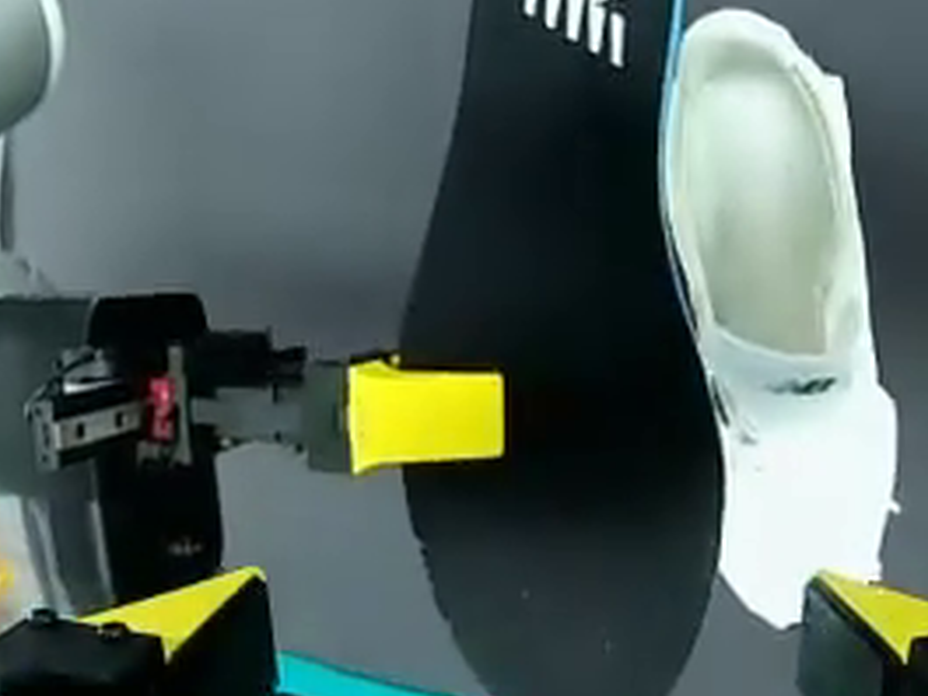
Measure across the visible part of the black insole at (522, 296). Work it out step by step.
Physical size ≈ 7.3 cm
Edge pixels: (409, 302), (675, 290)
Size in pixels = √((675 − 409)² + (302 − 290)²) = 266 px
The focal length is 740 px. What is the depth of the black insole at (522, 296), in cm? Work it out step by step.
Distance = focal length × physical size ÷ size in pixels = 740 × 7.3 ÷ 266 = 20.3 cm
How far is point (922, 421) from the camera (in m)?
0.350
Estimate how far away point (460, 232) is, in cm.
19.9
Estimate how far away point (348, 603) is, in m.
0.490
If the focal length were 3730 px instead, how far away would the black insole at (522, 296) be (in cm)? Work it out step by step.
Distance = focal length × physical size ÷ size in pixels = 3730 × 7.3 ÷ 266 = 102.4 cm
